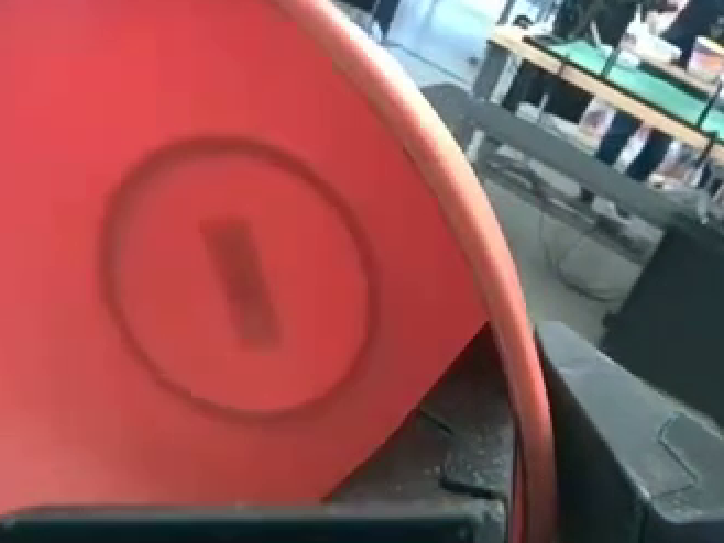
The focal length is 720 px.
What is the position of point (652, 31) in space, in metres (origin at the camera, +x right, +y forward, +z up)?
(1.170, 2.728, 0.971)

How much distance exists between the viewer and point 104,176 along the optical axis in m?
0.143

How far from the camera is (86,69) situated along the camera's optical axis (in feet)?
0.431

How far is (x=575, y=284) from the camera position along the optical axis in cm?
304.7

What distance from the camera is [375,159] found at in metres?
0.121

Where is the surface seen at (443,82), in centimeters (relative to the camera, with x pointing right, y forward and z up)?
(55.1, 475.4, 127.1)

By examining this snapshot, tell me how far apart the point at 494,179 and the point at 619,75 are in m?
0.746

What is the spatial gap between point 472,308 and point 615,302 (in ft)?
10.092

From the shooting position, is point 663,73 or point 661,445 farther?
point 663,73

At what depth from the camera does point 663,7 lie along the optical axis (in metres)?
2.883

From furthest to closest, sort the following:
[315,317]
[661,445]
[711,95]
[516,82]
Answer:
[516,82]
[711,95]
[315,317]
[661,445]

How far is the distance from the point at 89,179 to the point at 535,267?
3024mm

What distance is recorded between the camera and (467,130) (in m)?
2.967

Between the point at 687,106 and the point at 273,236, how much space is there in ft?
9.078

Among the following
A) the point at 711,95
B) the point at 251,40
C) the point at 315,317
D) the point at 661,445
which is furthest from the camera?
the point at 711,95

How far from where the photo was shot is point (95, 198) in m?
0.146

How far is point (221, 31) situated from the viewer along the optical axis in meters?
0.119

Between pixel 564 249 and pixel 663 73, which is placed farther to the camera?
pixel 564 249

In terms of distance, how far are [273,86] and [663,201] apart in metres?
2.767

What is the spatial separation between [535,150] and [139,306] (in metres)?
2.812

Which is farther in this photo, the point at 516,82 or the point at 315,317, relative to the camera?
the point at 516,82

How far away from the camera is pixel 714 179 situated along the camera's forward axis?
264.1 centimetres

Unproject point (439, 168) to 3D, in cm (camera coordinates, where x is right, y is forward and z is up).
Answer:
(0.8, 7.7, 1.1)
